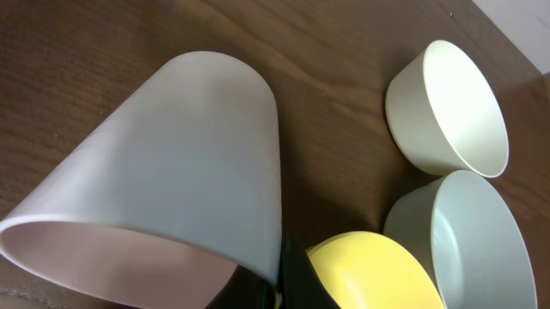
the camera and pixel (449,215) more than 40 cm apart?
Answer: No.
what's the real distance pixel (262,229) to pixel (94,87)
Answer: Roughly 11.0 cm.
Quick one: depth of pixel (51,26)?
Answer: Roughly 12.8 cm from the viewpoint.
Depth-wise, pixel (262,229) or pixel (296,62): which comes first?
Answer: I'd say pixel (262,229).
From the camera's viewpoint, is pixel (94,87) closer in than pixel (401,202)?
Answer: Yes.
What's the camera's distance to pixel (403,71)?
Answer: It's 23.3 cm away.
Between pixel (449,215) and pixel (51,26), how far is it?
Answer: About 28.8 cm.
